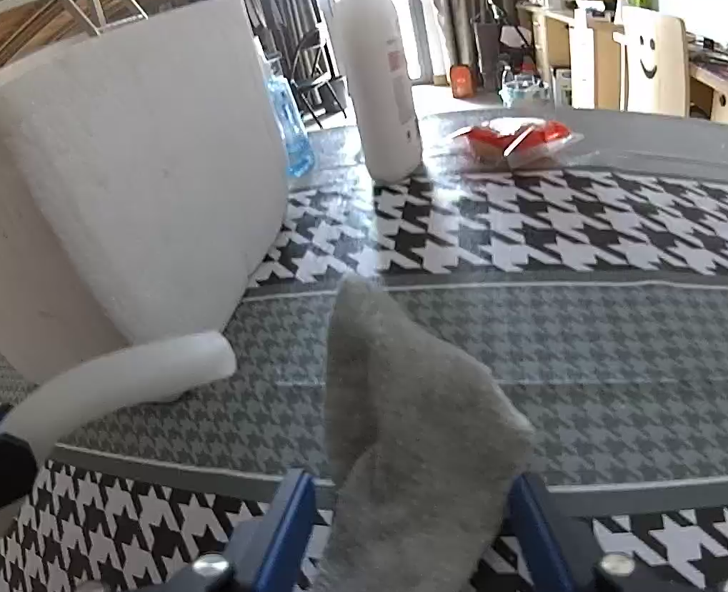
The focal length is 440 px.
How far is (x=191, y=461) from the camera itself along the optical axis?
16.4 cm

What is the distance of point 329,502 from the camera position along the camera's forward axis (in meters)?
0.14

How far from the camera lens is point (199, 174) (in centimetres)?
20.1

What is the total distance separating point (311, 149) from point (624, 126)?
29.9 cm

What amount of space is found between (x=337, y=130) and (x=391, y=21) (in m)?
0.20

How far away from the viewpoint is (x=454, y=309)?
19.5cm

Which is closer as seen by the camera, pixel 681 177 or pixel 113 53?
pixel 113 53

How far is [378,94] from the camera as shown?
270 mm

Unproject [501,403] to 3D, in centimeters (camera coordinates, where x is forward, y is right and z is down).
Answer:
(11.7, 3.9, 3.0)

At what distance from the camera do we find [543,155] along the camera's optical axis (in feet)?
0.92

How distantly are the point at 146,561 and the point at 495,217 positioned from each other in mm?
247

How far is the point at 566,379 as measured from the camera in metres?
0.15

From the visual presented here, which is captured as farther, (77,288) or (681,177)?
(681,177)

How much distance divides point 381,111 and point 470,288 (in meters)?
0.15

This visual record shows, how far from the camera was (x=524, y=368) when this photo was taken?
160 millimetres

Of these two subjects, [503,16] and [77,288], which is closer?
[77,288]

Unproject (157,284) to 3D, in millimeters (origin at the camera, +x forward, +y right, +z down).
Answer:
(176, -89, -8)

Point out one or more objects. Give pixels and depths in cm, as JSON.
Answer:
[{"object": "worktop", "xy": [626, 339], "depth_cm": 15.8}, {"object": "grey sock", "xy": [412, 453], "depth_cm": 11.9}]
